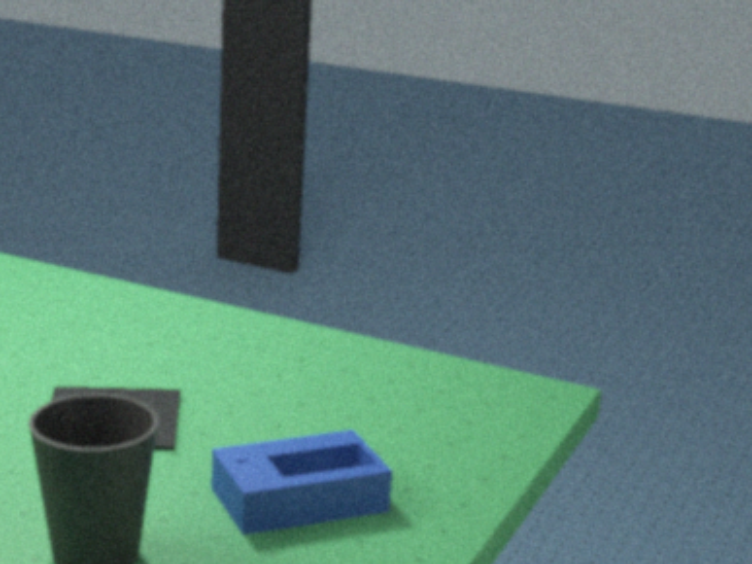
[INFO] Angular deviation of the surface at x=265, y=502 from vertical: 0°
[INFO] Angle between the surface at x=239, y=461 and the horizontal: 0°
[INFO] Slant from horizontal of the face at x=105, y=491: 83°
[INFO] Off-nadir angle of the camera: 70°
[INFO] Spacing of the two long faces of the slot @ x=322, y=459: 1.4 inches
